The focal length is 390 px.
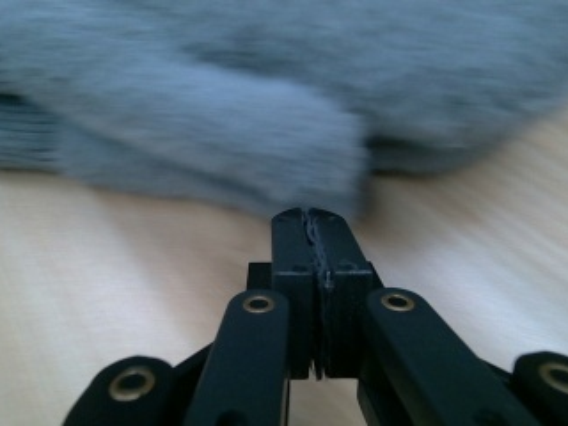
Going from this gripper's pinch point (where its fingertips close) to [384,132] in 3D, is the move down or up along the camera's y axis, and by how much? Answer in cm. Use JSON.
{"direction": "up", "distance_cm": 3.3}

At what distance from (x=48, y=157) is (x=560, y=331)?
199 millimetres

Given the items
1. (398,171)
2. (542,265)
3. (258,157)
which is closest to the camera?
(258,157)

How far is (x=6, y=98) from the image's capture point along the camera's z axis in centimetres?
15.9

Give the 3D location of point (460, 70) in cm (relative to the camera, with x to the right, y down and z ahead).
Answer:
(5.4, -4.3, 11.8)

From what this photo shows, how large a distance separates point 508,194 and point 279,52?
0.10m

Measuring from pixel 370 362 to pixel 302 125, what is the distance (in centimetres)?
6.3

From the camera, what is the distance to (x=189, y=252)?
0.14 meters

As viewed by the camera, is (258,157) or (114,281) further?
(114,281)

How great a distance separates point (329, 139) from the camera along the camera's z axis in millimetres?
103

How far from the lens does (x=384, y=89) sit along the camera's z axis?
0.12 metres

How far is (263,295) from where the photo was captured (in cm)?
7.2

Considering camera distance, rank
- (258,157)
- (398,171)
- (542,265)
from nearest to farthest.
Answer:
1. (258,157)
2. (542,265)
3. (398,171)

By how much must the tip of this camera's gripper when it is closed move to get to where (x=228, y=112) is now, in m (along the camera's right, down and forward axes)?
(-0.023, -0.039, 0.011)

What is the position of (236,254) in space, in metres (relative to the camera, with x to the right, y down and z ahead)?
(-0.017, 0.015, 0.142)

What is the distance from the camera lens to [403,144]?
141mm

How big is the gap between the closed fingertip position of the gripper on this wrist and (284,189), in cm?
1.4

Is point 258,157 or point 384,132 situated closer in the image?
point 258,157

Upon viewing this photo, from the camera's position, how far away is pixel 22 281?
0.14 m

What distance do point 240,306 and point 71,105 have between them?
110 millimetres

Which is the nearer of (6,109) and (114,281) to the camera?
(114,281)

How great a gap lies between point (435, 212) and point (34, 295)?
0.15m

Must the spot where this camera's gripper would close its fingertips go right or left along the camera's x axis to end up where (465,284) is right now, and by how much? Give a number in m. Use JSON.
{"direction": "right", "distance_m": 0.054}

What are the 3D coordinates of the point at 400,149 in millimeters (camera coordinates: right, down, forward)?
(43, -23, 145)

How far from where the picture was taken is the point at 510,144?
0.15 metres

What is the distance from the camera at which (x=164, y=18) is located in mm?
125

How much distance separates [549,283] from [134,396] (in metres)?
0.13
